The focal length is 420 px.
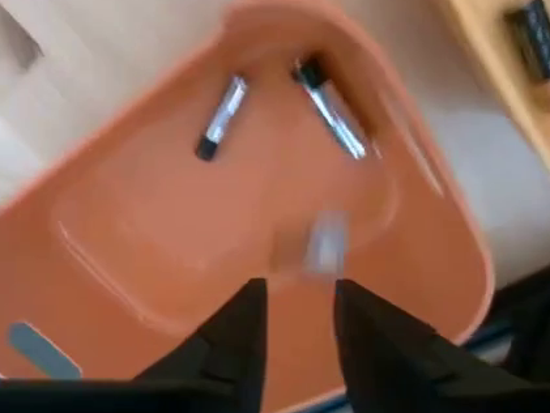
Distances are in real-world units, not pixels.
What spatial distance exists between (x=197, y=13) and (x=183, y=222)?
4.14 inches

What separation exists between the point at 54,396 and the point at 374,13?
0.18 m

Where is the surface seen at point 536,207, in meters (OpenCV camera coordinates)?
(0.130, 0.000, 0.213)

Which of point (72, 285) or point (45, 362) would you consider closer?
point (45, 362)

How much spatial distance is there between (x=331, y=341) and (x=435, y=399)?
14.1 centimetres

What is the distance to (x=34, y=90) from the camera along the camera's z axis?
0.665 feet

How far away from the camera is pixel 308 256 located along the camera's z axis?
232 millimetres

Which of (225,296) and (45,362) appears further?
(225,296)

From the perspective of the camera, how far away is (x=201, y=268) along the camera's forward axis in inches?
9.58

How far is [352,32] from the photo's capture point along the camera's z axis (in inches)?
4.30

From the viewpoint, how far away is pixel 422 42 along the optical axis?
0.18 meters

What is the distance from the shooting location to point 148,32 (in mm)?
188

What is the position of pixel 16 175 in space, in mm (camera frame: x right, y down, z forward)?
(-140, -17, 224)

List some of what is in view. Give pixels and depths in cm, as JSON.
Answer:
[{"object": "orange tray", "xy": [103, 242], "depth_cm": 23.9}]

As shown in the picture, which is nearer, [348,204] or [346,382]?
[346,382]

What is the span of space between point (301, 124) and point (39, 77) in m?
0.13

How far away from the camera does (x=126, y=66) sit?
7.66 inches

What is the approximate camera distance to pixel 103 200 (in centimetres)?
22.7
